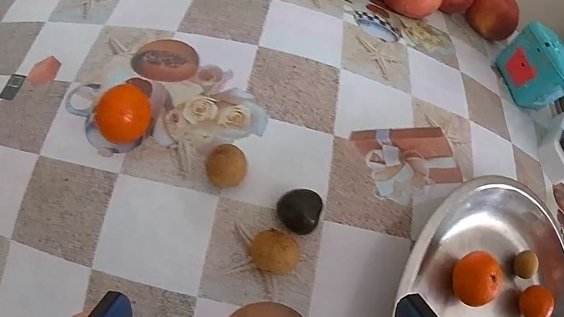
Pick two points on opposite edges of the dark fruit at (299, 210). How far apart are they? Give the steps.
Actual size: about 2.6 cm
Opposite edges: (276, 204), (320, 216)
Size in the image = sqrt((320 - 276)^2 + (216 - 204)^2) = 46 px
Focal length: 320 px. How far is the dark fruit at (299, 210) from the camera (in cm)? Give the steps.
Depth = focal length * actual size / size in the image = 320 * 2.6 / 46 = 18.1 cm
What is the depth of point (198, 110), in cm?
20.5
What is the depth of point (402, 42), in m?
0.254
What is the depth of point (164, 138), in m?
0.197
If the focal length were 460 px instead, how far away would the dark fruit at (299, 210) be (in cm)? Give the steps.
Depth = focal length * actual size / size in the image = 460 * 2.6 / 46 = 26.0 cm
